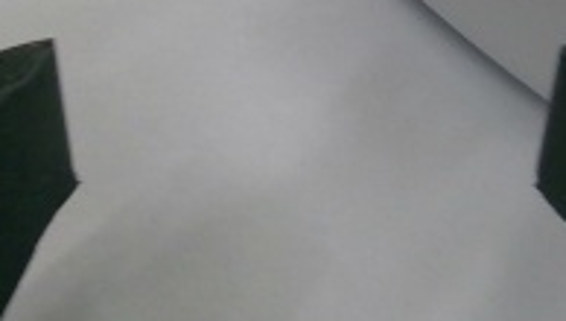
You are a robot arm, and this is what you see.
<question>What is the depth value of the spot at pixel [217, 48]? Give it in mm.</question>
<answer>approximately 152 mm</answer>
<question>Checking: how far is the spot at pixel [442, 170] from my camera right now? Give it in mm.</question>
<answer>approximately 147 mm</answer>
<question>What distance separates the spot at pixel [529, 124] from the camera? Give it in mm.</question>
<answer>approximately 157 mm</answer>
